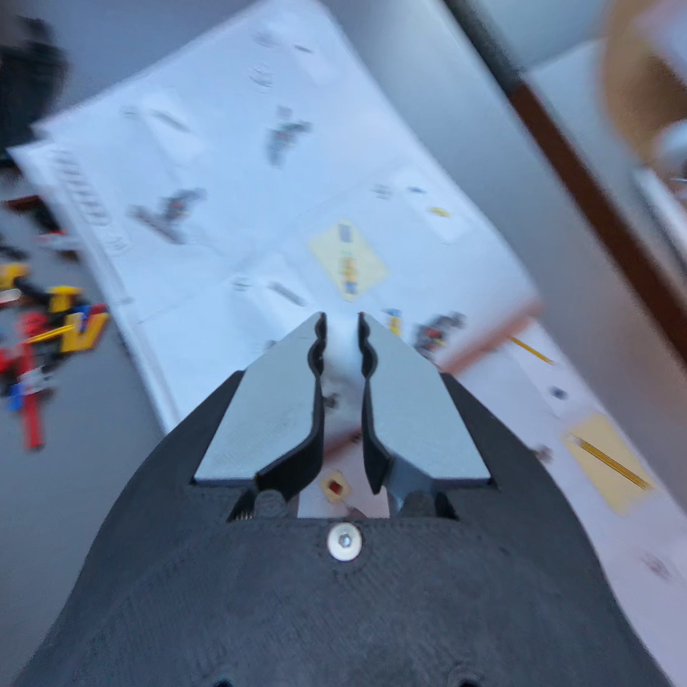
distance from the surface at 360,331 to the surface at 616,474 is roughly 6.0 inches
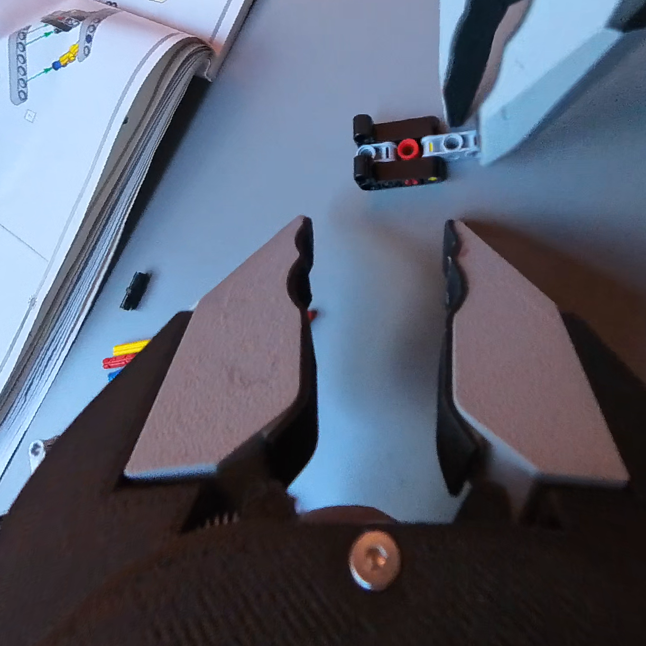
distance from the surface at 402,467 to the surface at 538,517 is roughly 3.4 inches
